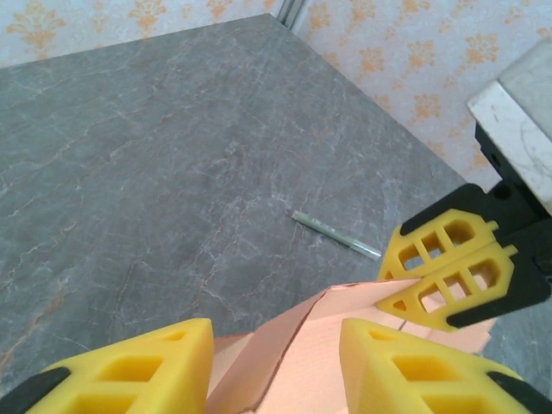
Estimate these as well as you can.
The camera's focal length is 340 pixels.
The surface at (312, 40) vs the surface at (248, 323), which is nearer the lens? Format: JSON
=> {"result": "surface at (248, 323)"}
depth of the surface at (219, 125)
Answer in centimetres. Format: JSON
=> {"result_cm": 44.1}
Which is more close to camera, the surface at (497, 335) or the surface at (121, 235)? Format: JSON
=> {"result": "surface at (121, 235)"}
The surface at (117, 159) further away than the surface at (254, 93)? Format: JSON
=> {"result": false}
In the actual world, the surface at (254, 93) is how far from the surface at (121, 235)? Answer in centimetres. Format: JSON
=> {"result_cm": 30.1}
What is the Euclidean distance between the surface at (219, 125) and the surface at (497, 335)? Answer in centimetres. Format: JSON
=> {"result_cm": 44.5}
